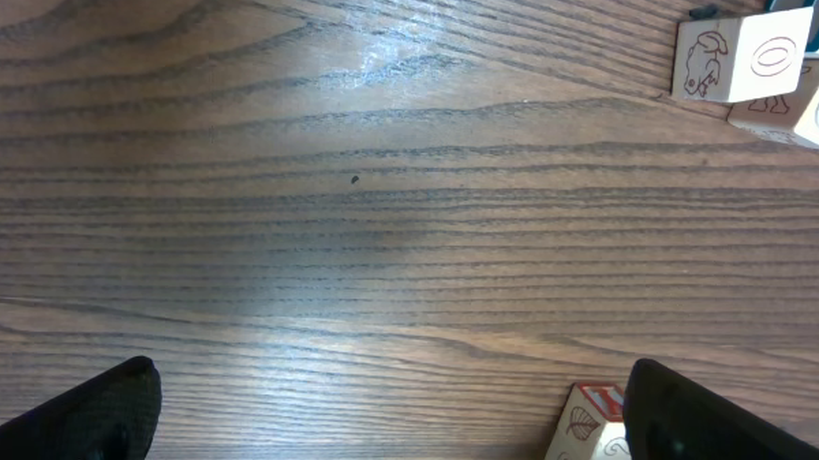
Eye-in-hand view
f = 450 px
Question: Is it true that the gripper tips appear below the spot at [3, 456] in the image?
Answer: No

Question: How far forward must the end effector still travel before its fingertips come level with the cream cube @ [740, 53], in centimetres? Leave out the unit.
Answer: 10.2

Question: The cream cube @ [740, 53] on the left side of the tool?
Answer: No

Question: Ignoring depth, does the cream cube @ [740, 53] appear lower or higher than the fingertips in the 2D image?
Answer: Higher

